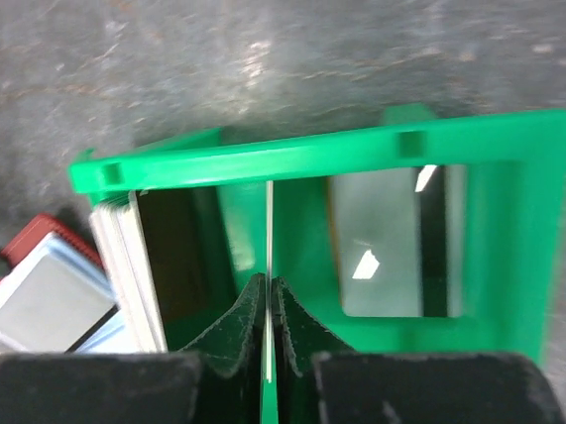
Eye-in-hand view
<question>How far off are the gripper fingertips from the green plastic bin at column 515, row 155? Roughly is fine. Answer in a sentence.</question>
<answer>The distance separating the green plastic bin from the fingertips is 9 cm.</answer>
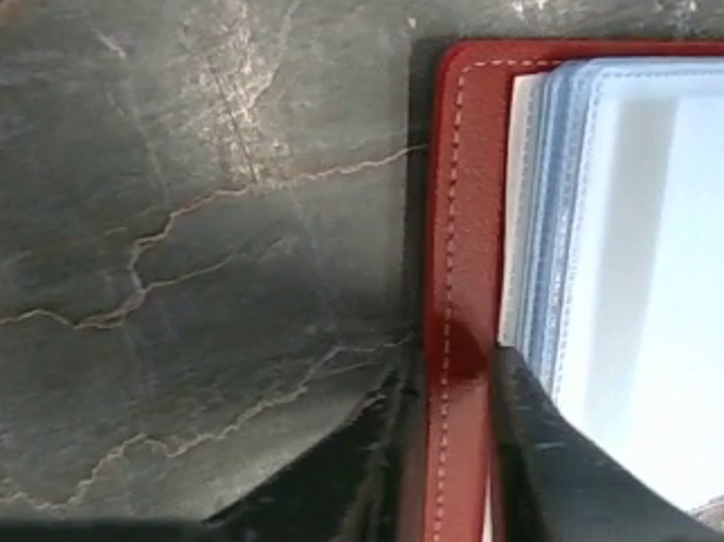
<question>How far off are the gripper fingertips from the red card holder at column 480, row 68? Roughly is fine. Answer in a sentence.</question>
<answer>The distance separating the red card holder from the fingertips is 5 cm.</answer>
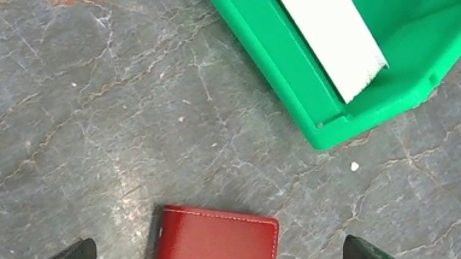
<question>How far off are the gripper fingertips from the green plastic bin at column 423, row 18? Roughly is fine. Answer in a sentence.</question>
<answer>The distance separating the green plastic bin from the fingertips is 28 cm.</answer>
